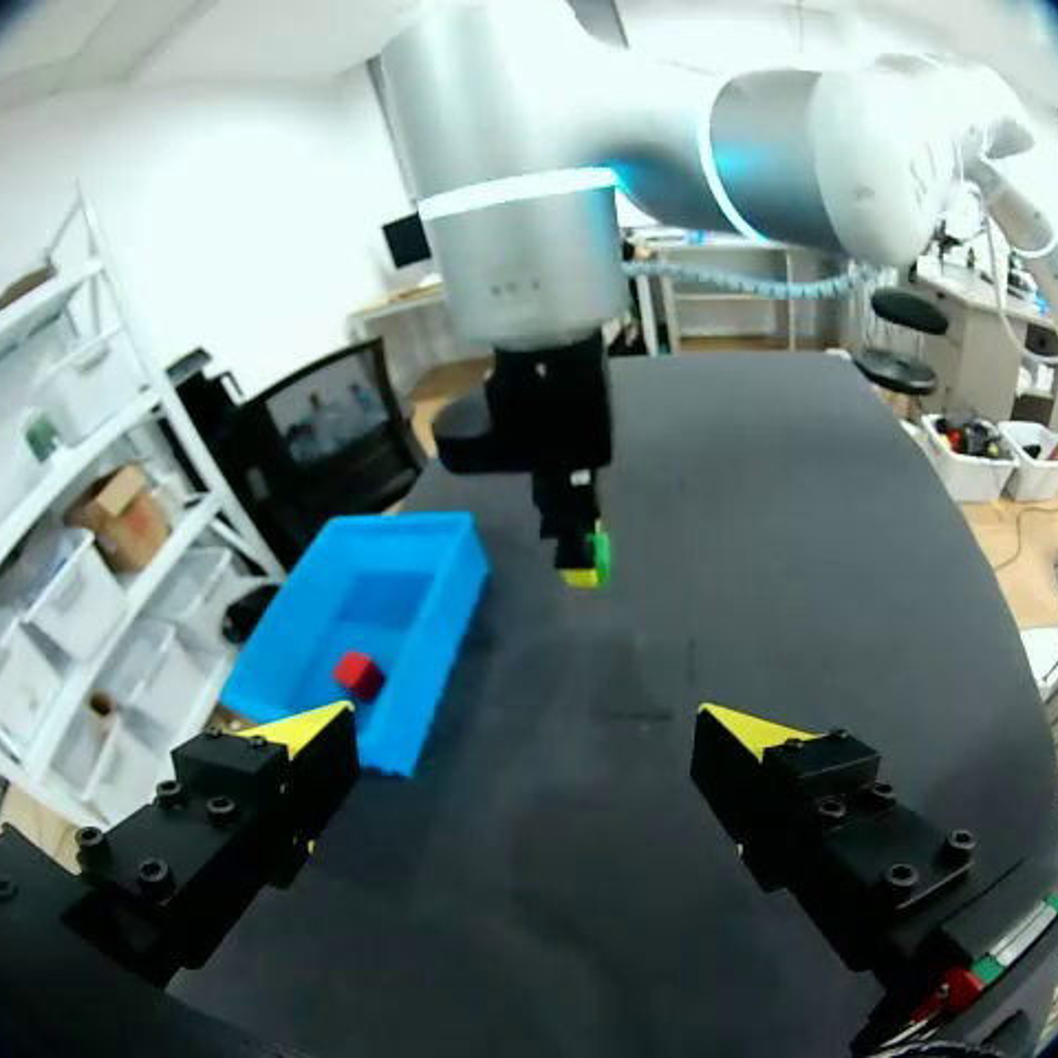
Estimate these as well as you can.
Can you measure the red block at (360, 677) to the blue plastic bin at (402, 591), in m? 0.124
